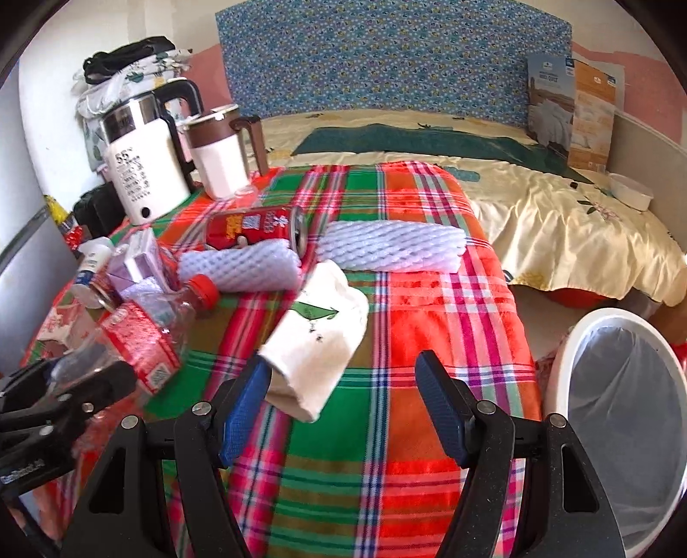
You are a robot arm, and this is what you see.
true distance point (155, 131) to point (419, 263)	42.8 cm
depth offset point (198, 244) relative to point (138, 341)	15.9 cm
point (499, 150) range from camera	77.5 cm
point (419, 263) camera depth	19.1 cm
which nearer point (302, 231) or point (328, 175)	point (302, 231)
camera depth of point (155, 131)	29.3 cm
straight-line distance point (328, 175) to point (499, 150)	78.8 cm
